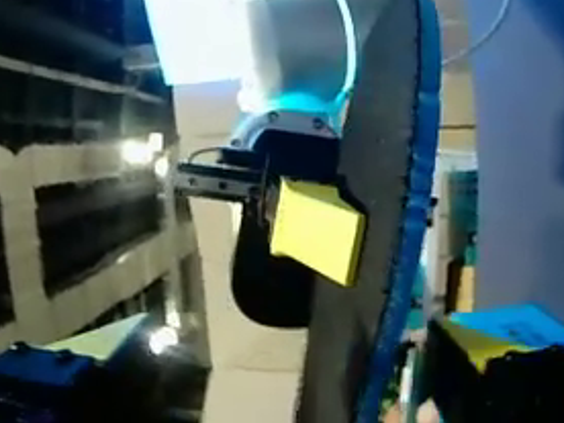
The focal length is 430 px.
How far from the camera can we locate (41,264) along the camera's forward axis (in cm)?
428.1

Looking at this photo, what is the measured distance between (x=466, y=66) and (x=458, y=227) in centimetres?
84.0

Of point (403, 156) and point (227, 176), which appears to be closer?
point (403, 156)

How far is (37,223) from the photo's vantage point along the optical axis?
4.25 m

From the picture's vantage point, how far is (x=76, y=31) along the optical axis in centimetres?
462.5

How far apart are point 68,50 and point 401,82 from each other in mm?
5494

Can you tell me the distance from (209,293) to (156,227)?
3.77 meters

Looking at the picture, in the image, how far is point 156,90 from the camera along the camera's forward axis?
6.14m

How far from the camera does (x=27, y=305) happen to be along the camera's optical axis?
13.286 ft

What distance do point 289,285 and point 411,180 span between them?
0.16 metres

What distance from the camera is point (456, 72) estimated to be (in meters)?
1.99

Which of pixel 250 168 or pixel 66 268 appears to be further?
pixel 66 268

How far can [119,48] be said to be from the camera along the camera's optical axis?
5.36 meters

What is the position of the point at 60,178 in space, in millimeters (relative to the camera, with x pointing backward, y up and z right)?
(-4568, 321, -2584)

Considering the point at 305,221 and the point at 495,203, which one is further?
the point at 495,203

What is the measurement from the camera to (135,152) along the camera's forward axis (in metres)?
5.81

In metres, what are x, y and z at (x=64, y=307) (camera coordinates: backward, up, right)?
(-4.533, -1.181, -2.529)

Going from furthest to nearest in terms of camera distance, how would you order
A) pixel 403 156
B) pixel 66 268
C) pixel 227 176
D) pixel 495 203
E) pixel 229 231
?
pixel 66 268
pixel 229 231
pixel 495 203
pixel 227 176
pixel 403 156

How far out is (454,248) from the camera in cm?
183.8

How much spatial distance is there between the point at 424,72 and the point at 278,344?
106.76 inches

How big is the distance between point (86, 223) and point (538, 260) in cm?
517.7

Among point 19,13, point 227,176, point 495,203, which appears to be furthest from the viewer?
point 19,13

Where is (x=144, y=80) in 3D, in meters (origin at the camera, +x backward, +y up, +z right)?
(-5.896, 1.872, -2.035)
